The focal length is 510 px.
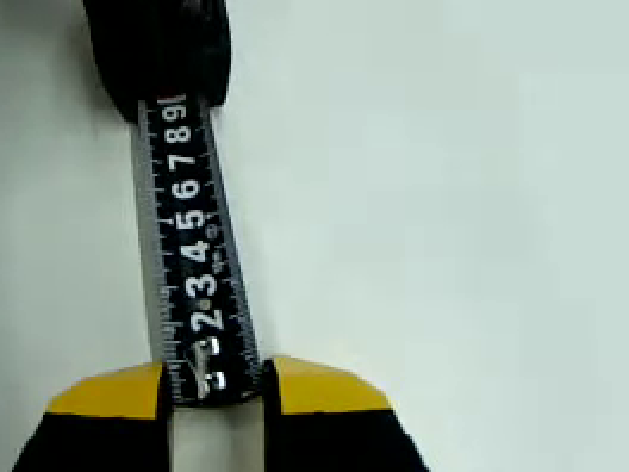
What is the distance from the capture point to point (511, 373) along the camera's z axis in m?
0.14

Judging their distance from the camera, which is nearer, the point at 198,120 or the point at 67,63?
the point at 198,120

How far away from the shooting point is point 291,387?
0.337 ft

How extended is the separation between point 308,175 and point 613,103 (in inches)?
5.72

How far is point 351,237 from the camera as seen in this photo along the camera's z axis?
156mm

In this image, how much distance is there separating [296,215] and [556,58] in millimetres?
143

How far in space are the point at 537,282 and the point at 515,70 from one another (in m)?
0.09

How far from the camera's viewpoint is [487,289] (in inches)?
6.03

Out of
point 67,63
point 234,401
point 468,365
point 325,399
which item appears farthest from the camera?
point 67,63

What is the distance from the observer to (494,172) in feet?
0.56

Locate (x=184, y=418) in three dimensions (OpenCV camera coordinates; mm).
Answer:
(-32, 50, 126)

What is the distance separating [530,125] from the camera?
0.18m

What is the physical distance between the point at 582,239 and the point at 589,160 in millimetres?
36

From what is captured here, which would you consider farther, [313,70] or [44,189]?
[313,70]

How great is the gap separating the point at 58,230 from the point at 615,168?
0.21 meters

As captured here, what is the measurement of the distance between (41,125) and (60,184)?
2.8 centimetres

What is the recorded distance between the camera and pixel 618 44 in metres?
0.21

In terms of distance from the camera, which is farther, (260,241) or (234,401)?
(260,241)

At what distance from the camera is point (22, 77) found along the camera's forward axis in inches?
6.58

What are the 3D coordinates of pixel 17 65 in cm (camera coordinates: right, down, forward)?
(-11.9, -6.6, 16.9)

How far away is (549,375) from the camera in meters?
0.14

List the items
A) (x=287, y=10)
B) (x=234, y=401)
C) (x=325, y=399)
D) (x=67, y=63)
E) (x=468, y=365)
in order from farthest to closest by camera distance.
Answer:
(x=287, y=10)
(x=67, y=63)
(x=468, y=365)
(x=234, y=401)
(x=325, y=399)

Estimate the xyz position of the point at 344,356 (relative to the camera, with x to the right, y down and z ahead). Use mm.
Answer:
(9, 34, 141)
